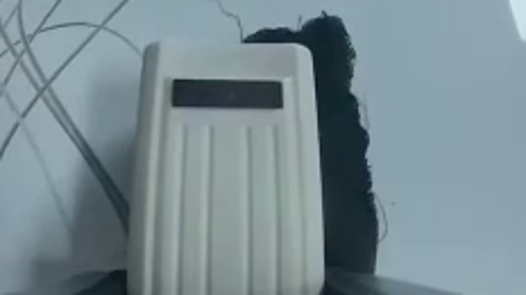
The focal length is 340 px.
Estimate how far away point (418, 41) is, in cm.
13.8
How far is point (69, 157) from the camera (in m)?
0.13
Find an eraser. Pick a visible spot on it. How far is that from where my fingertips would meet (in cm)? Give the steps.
Where the fingertips would meet: pixel (203, 269), depth ≈ 10.7 cm
Eraser: pixel (225, 225), depth ≈ 8.8 cm
Ahead = object depth - fingertip depth = 8.8 - 10.7 = -1.9 cm
Right of the fingertips ≈ 0.7 cm
Down from the fingertips ≈ -2.2 cm
Straight-line distance = sqrt(ahead^2 + right^2 + down^2) = sqrt((-1.9)^2 + 0.7^2 + (-2.2)^2) = 3.0 cm
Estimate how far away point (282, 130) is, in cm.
9.6
